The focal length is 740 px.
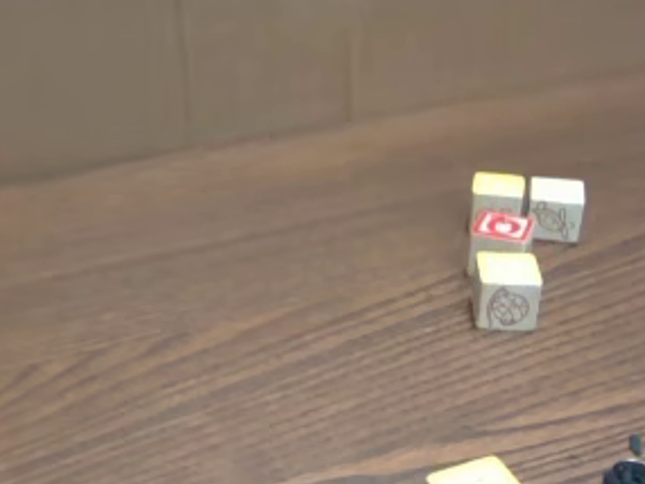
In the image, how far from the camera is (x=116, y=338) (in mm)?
398

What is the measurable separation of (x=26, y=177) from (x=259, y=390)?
1.093ft

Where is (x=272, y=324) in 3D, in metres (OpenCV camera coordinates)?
(-0.029, 0.046, 0.411)

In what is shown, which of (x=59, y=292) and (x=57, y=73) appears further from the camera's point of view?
(x=57, y=73)

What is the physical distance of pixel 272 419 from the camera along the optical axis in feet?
1.137

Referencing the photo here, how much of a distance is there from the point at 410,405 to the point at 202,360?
0.352 ft

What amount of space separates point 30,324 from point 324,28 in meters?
0.361

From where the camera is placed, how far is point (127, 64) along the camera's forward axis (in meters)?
0.577

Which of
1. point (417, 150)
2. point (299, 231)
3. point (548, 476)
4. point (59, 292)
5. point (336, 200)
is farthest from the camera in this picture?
point (417, 150)

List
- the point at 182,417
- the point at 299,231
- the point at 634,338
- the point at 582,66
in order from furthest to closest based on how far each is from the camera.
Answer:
the point at 582,66, the point at 299,231, the point at 634,338, the point at 182,417

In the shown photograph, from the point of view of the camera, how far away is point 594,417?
0.353 metres

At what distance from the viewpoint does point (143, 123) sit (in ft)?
1.979

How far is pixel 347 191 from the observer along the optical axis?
555 millimetres

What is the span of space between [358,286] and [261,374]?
9.7 cm

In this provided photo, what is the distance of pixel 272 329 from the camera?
40.7cm

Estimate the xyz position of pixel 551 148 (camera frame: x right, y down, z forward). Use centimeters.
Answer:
(17.5, -7.4, 61.3)

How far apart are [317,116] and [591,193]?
236 millimetres

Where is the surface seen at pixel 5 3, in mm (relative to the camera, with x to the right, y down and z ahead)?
(-238, -180, 522)

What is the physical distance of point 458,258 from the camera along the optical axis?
1.546ft

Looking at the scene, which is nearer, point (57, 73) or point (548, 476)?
point (548, 476)

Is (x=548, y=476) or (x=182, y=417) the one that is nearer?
(x=548, y=476)

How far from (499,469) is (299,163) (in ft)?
1.165

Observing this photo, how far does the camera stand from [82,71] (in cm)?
56.5
